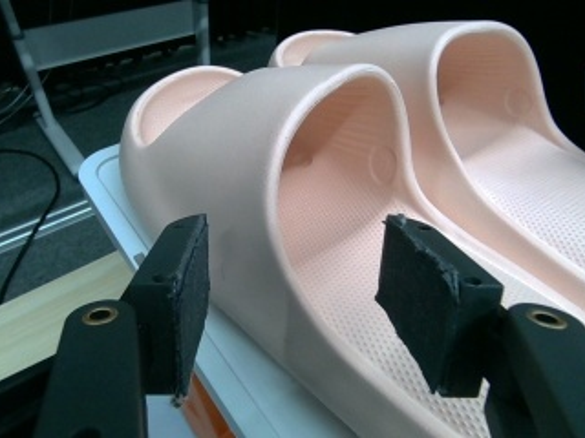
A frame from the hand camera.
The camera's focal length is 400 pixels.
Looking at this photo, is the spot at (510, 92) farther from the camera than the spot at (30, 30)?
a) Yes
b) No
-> b
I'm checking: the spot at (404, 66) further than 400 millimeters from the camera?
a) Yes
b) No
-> b
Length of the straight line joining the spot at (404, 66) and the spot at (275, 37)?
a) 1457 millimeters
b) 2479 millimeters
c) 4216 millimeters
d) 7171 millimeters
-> b
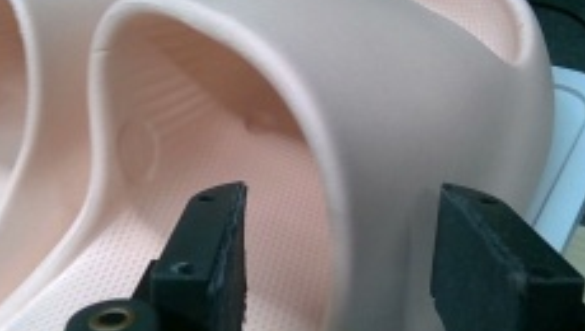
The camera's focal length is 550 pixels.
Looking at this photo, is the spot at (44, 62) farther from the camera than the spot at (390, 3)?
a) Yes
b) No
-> a
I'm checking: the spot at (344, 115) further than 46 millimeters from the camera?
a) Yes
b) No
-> a
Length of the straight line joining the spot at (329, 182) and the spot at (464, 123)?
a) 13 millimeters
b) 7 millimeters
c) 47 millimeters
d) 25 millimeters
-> c
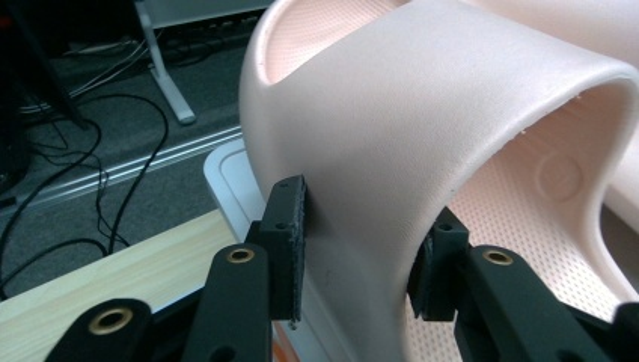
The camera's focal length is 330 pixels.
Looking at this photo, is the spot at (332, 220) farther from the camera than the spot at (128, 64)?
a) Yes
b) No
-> b
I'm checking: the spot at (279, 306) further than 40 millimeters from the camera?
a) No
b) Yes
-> b
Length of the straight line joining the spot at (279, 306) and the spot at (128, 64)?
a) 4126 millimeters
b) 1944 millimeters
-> b
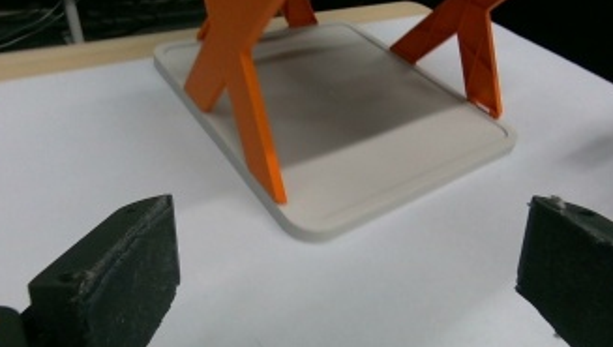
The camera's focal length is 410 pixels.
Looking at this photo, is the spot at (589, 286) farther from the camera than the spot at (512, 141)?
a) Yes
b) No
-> b
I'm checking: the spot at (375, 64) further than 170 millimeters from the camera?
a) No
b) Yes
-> b
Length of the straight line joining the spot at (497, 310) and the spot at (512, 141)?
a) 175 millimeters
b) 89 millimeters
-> a
